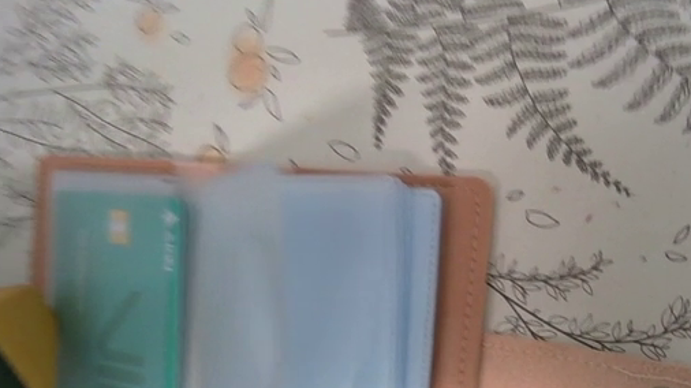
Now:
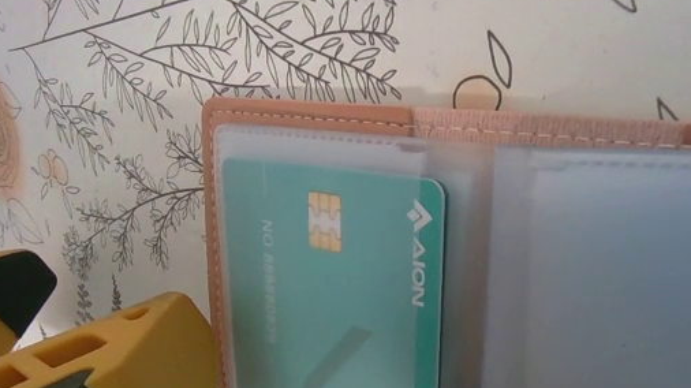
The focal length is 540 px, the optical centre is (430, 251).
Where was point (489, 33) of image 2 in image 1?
[215, 125]
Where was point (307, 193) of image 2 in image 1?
[109, 210]
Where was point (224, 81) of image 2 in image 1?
[56, 145]
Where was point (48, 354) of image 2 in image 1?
out of view
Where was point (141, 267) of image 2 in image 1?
out of view
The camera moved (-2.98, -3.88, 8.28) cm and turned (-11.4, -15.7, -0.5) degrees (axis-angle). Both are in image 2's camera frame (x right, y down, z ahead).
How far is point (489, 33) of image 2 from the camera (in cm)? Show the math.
Match in image 1: (215, 125)
Lens distortion: small
With the camera's turn undone = (215, 125) rotated by (11.4, 15.7, 0.5) degrees = (367, 16)
Disparity in x = 367 - 489 = -122 px
Pixels from centre = 367 - 430 = -63 px
Depth = (focal length * move right - pixels from centre * move ahead) / disparity = (540 * (-2.98) - (-63) * 8.28) / (-122) = (-1609.2 - (-521.64)) / (-122) = -1087.56 / (-122) = 8.9 cm
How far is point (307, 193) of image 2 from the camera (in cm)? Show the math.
Match in image 1: (109, 210)
Lens distortion: small
With the camera's turn undone = (109, 210) rotated by (11.4, 15.7, 0.5) degrees = (279, 107)
Disparity in y = 107 - 193 = -86 px
Pixels from centre = 107 - 251 = -144 px
Depth = (focal length * move down - pixels from centre * move ahead) / disparity = (540 * (-3.88) - (-144) * 8.28) / (-86) = (-2095.2 - (-1192.32)) / (-86) = -902.88 / (-86) = 10.5 cm
